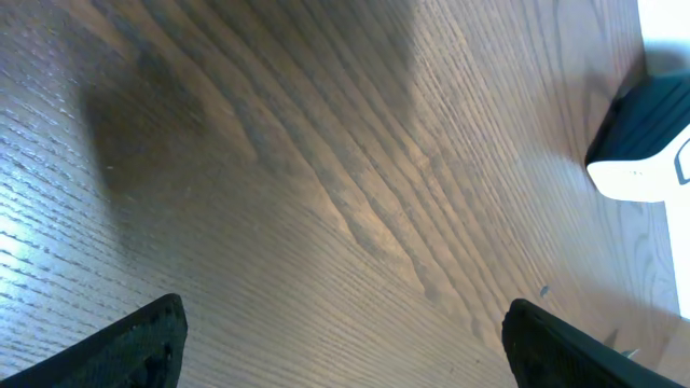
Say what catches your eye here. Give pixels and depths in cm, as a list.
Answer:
- scanner (647, 141): 31.1 cm

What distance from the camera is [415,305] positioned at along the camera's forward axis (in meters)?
0.251

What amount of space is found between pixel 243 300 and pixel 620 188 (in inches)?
15.08

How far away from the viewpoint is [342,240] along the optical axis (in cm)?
19.9

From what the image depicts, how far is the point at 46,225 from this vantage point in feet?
0.402

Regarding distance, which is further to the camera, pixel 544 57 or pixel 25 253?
pixel 544 57

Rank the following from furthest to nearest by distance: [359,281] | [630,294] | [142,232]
[630,294] > [359,281] > [142,232]

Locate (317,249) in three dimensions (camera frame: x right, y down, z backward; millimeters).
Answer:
(-16, 30, -191)

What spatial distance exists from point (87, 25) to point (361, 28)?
0.114 meters

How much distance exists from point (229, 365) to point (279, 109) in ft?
0.430

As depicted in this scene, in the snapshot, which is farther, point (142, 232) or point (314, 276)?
point (314, 276)

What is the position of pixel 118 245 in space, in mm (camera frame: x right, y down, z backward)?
(-90, 20, -137)

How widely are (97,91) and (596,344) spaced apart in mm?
161

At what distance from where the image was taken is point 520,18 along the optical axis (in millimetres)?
241

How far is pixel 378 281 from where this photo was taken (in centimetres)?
22.4

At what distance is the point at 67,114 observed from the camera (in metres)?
0.119

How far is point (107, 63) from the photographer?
0.397 feet

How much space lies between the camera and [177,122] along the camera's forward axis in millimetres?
138
